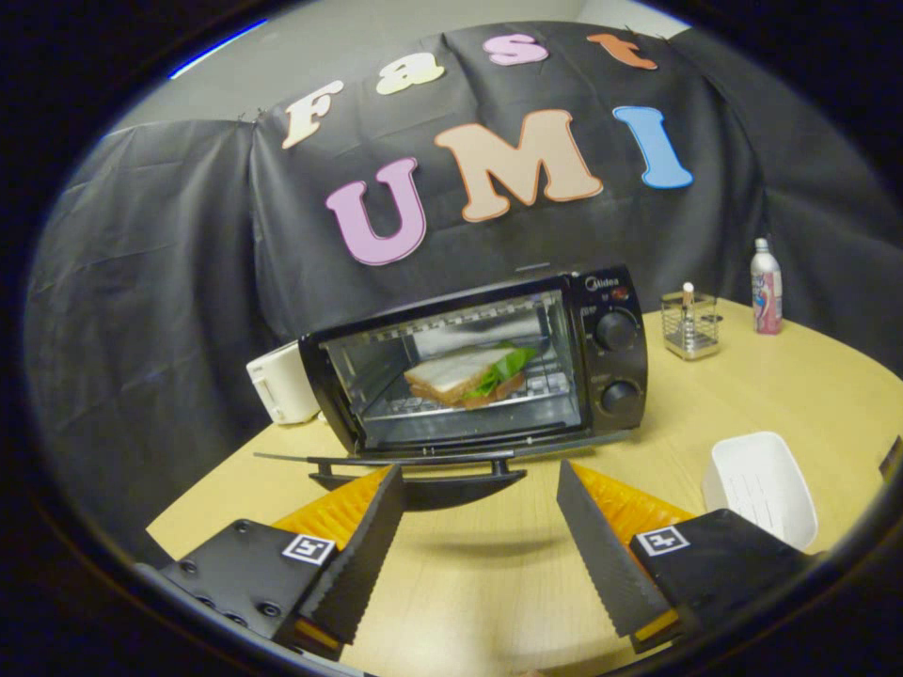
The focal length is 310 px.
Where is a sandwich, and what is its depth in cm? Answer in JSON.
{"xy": [472, 377], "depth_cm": 32.4}
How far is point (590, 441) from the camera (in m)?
0.29
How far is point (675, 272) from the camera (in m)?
0.67
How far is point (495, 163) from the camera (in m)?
0.63
